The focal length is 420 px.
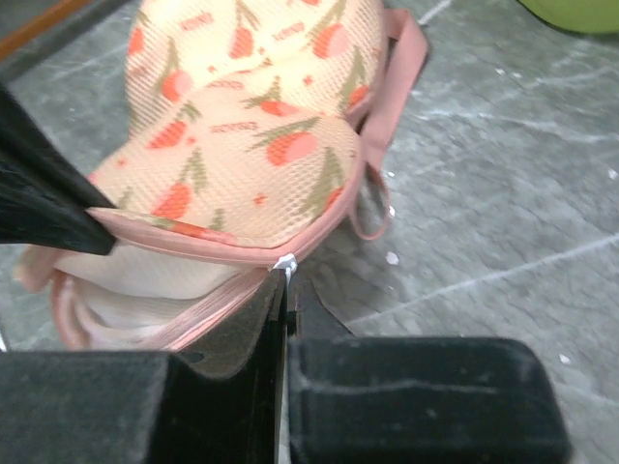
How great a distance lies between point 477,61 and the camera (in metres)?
0.278

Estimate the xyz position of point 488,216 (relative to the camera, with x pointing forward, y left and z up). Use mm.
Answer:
(239, -102, 9)

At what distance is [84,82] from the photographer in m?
0.348

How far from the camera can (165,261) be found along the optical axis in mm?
163

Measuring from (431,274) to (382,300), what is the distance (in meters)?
0.031

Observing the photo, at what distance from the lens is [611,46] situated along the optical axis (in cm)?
26.2

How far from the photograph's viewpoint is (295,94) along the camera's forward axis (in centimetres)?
24.3

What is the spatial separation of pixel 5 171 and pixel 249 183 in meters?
0.086

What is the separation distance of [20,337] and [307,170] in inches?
9.12

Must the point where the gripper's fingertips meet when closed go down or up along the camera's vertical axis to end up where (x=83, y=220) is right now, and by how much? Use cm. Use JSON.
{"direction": "up", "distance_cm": 2.2}

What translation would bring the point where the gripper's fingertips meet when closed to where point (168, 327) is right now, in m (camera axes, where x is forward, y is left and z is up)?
(0.015, 0.049, -0.019)

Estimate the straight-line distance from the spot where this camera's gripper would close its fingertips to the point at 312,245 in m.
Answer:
0.019

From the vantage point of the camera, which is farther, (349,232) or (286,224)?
(349,232)

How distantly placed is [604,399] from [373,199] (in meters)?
0.152

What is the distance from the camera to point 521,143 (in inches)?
9.88

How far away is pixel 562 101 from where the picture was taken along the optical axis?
25.5 centimetres

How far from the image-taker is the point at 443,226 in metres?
0.242

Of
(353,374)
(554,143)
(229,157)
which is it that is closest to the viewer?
(353,374)

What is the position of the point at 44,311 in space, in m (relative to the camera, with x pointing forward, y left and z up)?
(0.276, 0.176, -0.053)

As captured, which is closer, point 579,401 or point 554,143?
point 579,401

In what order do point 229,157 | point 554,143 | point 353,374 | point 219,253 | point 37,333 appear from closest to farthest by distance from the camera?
point 353,374, point 219,253, point 229,157, point 554,143, point 37,333

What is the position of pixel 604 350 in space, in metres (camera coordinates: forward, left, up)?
(0.204, -0.144, -0.058)

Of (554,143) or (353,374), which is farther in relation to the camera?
(554,143)

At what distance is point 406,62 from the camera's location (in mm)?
282

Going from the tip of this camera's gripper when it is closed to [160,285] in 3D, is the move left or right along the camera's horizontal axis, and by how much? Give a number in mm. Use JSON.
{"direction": "left", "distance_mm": 52}

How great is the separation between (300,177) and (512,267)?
5.17 inches

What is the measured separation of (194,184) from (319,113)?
8.1 cm
